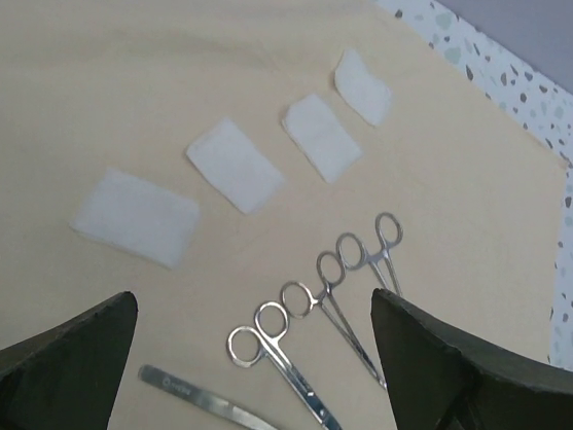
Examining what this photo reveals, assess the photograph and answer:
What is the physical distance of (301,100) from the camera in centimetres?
34.0

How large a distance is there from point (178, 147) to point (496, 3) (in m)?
0.425

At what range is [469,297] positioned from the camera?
0.389 metres

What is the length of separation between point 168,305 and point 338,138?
0.198m

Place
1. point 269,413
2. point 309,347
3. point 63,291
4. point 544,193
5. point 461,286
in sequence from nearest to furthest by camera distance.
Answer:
1. point 63,291
2. point 269,413
3. point 309,347
4. point 461,286
5. point 544,193

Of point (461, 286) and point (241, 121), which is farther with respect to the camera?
point (461, 286)

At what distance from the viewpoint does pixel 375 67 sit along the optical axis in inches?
15.50

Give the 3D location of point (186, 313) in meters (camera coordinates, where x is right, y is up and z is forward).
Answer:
(-0.065, -0.064, 0.258)

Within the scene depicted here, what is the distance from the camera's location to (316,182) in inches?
13.06

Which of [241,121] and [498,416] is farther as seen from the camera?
[241,121]

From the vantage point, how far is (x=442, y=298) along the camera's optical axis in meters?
0.372

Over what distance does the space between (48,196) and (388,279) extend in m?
0.264

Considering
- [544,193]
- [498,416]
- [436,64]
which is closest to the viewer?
[498,416]

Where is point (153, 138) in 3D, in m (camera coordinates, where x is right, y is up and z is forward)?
(-0.091, 0.052, 0.273)

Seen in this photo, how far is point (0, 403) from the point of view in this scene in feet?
0.231

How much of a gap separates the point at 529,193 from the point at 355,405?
33.7cm

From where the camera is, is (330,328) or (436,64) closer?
(330,328)

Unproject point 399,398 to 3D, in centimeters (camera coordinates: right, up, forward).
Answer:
(3.4, -5.5, 11.8)

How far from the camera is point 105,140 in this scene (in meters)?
0.258

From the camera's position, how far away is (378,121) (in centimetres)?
38.0

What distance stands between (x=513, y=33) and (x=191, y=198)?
1.554 feet

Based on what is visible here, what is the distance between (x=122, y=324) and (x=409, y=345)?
92 millimetres

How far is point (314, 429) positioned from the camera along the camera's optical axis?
0.925ft
